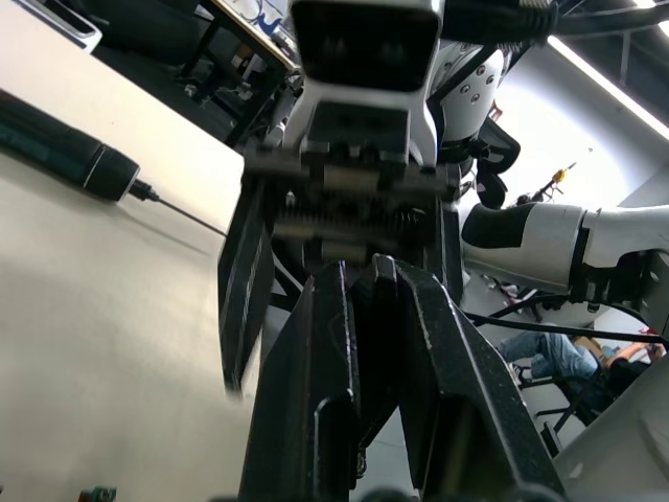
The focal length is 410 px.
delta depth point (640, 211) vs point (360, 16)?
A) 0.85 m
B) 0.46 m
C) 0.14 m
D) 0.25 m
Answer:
C) 0.14 m
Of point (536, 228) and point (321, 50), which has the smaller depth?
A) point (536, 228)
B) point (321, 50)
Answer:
B) point (321, 50)
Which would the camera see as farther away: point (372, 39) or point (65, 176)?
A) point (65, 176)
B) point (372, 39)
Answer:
A) point (65, 176)
